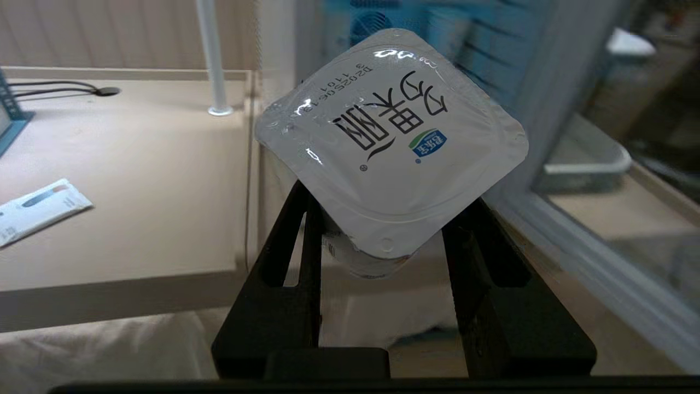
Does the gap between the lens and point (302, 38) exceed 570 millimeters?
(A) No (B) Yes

A

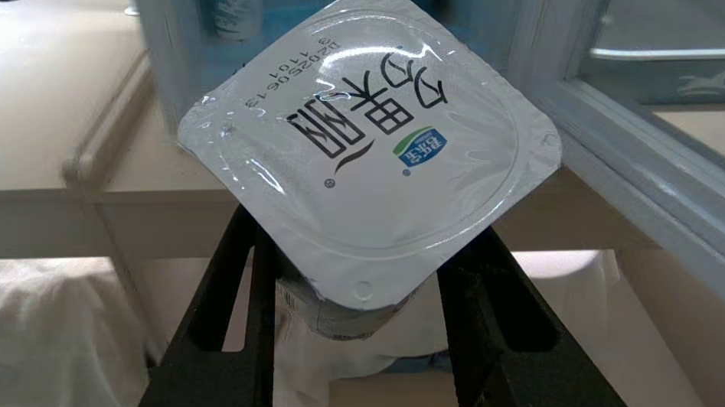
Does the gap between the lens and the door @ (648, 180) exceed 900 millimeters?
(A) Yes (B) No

B

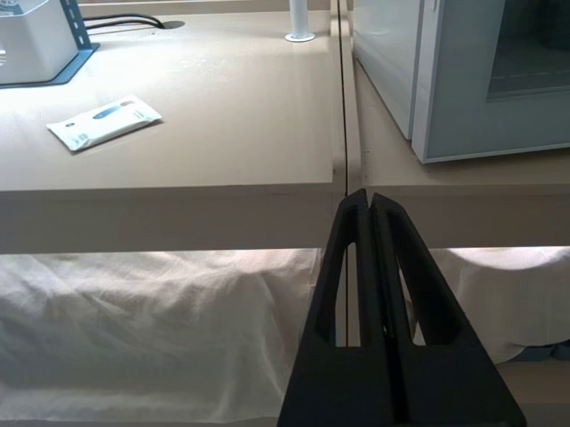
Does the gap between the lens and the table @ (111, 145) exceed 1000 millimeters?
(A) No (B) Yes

A

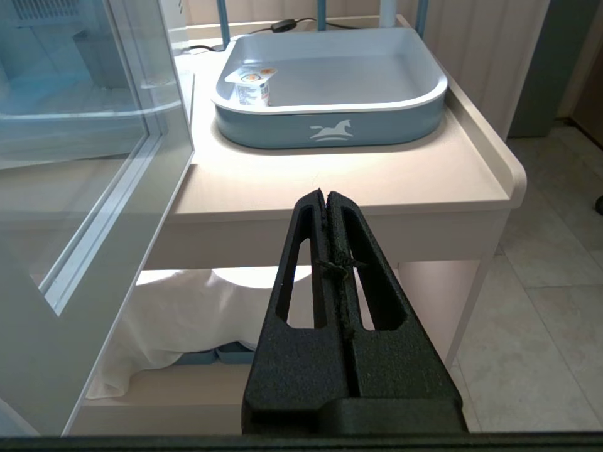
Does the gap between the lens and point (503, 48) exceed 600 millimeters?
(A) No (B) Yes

B

